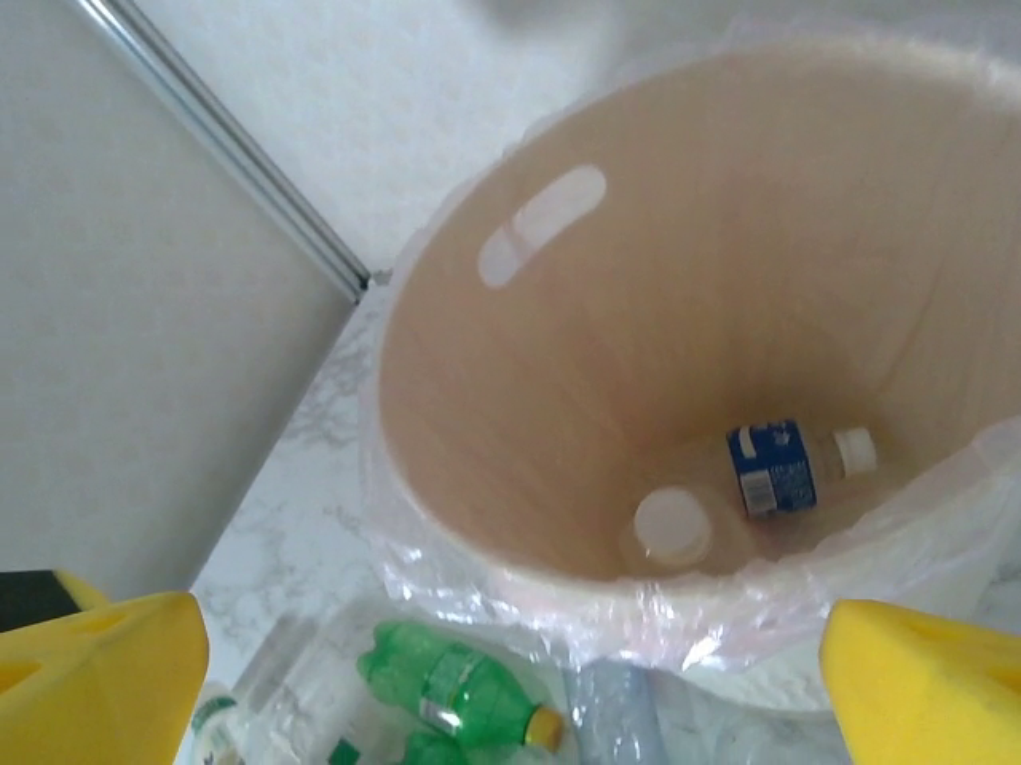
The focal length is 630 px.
- To get to the bottle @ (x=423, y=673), must the white cap @ (x=672, y=521) move right or left in the picture?
- left
- On the screen, to get to the white cap @ (x=672, y=521), which vertical direction does the bottle need to take?
- up
- Given a maximum jaw aperture of 4.3 centimetres, is the white cap @ (x=672, y=521) narrow enough to be grasped between the jaws?
- no
